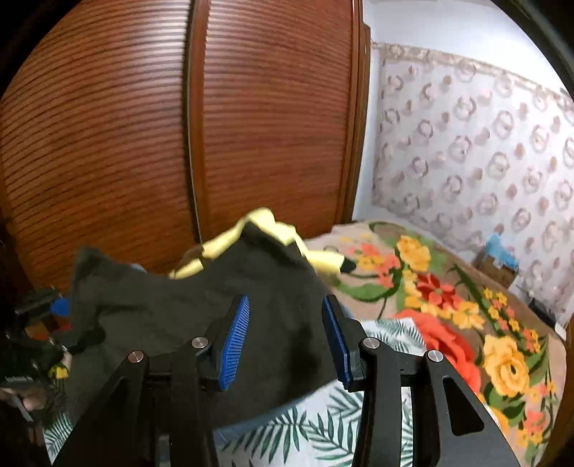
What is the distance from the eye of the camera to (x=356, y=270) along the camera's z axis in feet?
2.460

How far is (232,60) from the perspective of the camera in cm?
51.0

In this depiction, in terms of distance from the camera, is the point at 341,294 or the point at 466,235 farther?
the point at 466,235

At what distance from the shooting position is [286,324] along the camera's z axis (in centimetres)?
15.2

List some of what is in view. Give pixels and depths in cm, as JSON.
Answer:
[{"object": "pants", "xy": [201, 305], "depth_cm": 15.7}, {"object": "floral blanket", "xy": [448, 287], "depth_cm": 70.9}]

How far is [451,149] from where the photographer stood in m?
1.180

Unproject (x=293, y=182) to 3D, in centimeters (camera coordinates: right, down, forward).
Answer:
(3.5, -26.3, 90.9)

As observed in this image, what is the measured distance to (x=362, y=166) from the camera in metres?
1.818

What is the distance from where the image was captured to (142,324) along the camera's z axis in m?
0.131

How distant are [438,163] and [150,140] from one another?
5.807 feet

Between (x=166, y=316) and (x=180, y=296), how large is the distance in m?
0.021

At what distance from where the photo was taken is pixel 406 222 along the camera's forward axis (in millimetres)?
1702

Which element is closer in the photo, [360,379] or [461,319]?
[360,379]

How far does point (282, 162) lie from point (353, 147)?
0.477m

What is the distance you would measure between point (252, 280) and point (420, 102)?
1.883 m

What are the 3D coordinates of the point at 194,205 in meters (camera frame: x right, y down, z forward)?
(-0.316, -0.138, 0.726)

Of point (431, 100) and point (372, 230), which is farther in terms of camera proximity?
point (431, 100)

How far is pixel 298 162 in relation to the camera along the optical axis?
0.874 metres
